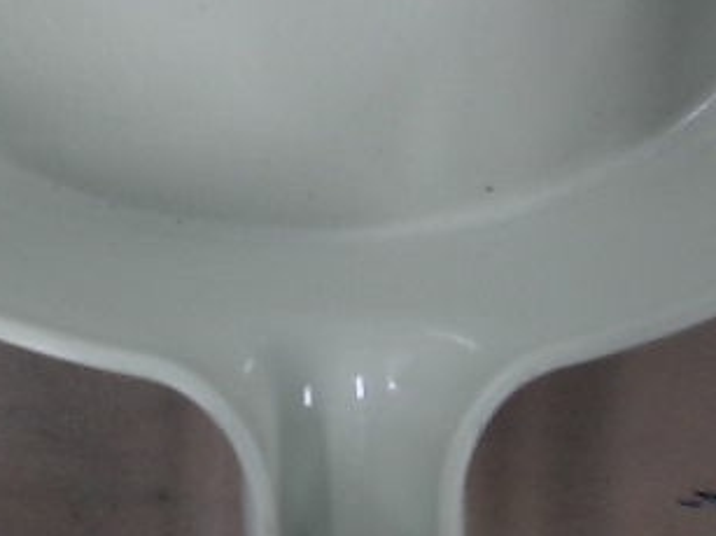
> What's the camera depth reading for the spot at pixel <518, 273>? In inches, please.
6.9 in.
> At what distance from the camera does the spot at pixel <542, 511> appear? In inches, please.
11.2 in.
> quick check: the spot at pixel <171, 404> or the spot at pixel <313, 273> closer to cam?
The spot at pixel <313, 273>.
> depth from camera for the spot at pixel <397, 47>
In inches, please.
8.0 in.
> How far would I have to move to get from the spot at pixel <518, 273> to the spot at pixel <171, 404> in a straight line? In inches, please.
4.8 in.
